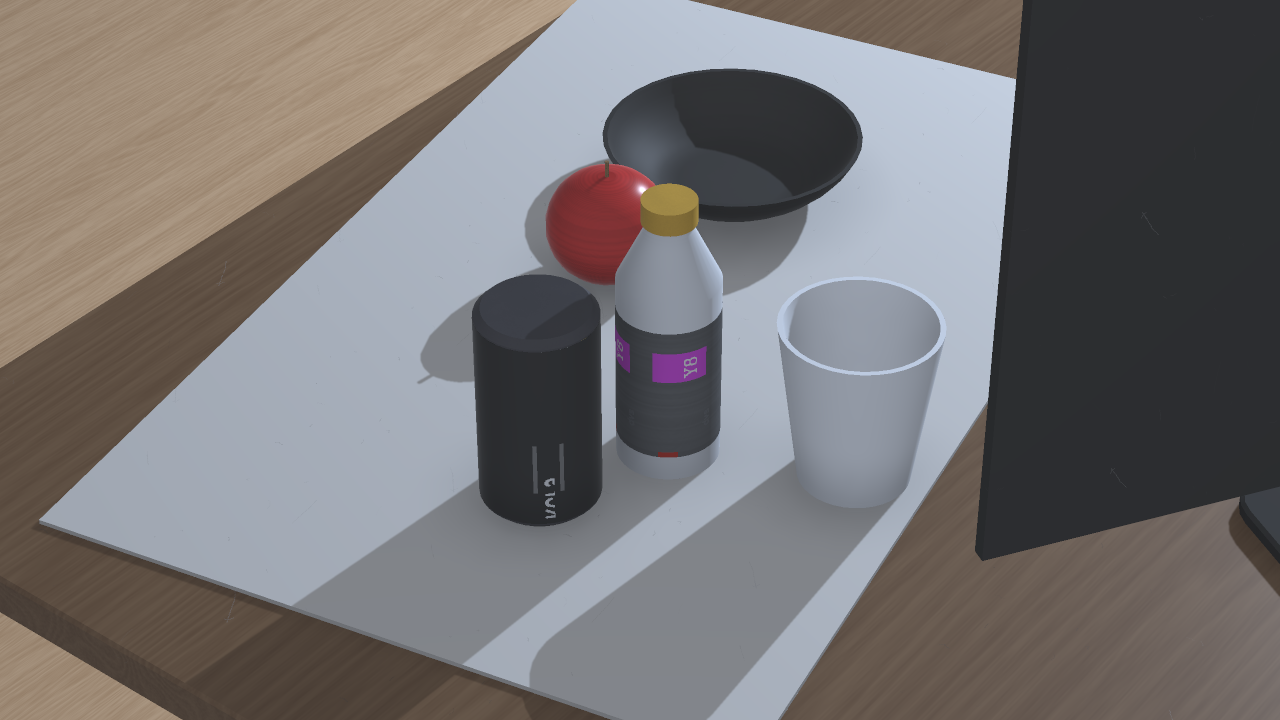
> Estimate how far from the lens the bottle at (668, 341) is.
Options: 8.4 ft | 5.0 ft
5.0 ft
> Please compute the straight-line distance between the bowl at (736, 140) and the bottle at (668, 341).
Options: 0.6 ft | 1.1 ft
1.1 ft
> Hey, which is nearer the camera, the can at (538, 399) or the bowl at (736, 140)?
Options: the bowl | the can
the can
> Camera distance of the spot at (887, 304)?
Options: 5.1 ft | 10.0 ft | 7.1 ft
5.1 ft
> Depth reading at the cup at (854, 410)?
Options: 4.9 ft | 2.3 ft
4.9 ft
